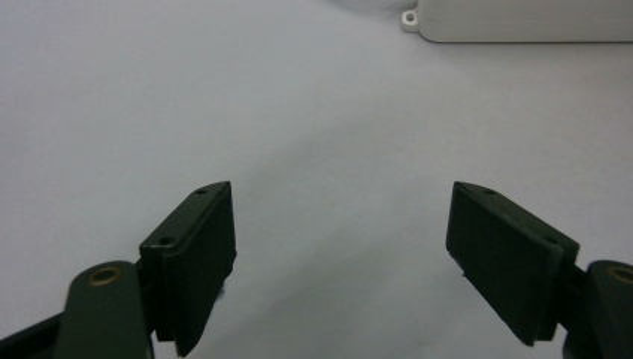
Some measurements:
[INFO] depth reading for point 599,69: 6.3 in
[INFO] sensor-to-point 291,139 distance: 6.3 in
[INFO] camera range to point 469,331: 4.4 in
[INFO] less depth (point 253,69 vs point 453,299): point 453,299
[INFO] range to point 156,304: 2.6 in
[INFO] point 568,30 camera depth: 6.4 in
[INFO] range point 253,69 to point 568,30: 6.5 in
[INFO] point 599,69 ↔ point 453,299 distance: 5.6 in
